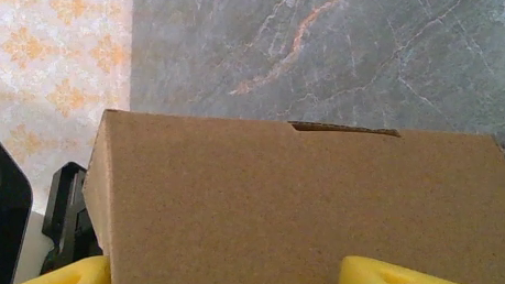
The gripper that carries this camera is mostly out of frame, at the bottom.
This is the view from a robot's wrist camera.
distance from fingertips to the unmarked cardboard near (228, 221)? (in mm) Reply in plain English.

The unmarked cardboard sits 13 mm from the gripper's fingertips.

